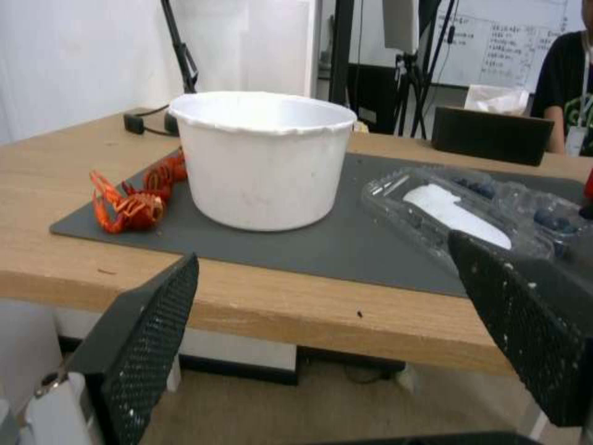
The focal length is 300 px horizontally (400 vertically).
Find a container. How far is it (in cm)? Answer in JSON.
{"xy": [264, 152], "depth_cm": 28.6}
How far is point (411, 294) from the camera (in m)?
0.263
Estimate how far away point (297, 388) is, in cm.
117.4
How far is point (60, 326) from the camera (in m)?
1.202
